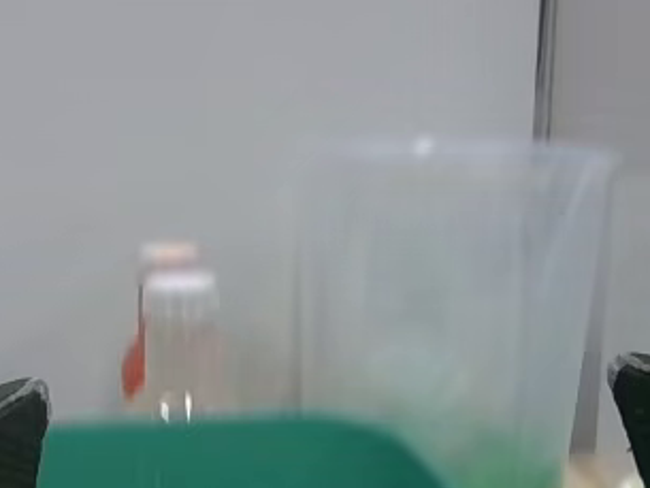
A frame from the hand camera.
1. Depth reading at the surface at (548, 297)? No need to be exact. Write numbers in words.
Nineteen inches.
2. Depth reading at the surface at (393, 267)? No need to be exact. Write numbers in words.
Eighteen inches.
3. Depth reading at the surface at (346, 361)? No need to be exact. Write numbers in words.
Nineteen inches.
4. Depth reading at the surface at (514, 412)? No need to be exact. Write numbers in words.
Nineteen inches.
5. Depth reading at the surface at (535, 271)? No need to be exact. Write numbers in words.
Nineteen inches.
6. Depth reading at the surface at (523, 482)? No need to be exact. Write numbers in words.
Nineteen inches.
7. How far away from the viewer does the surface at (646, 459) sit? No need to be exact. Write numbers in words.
Four inches.
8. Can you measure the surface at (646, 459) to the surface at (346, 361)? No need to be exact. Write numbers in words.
Fifteen inches.
